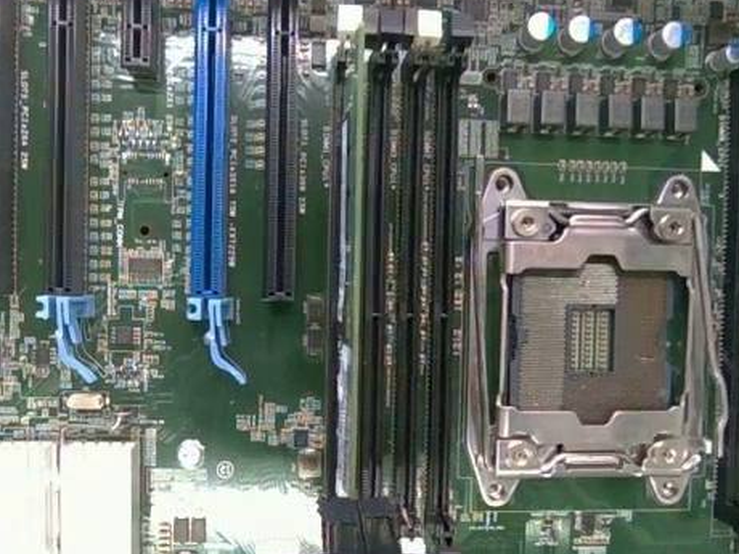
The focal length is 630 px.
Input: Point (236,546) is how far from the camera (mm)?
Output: Maybe 184 mm.
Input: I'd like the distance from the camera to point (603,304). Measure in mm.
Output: 199 mm or so.
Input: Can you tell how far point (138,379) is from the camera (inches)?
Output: About 7.2 in.
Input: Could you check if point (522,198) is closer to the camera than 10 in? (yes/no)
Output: Yes.
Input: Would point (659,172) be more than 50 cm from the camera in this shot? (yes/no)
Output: No.
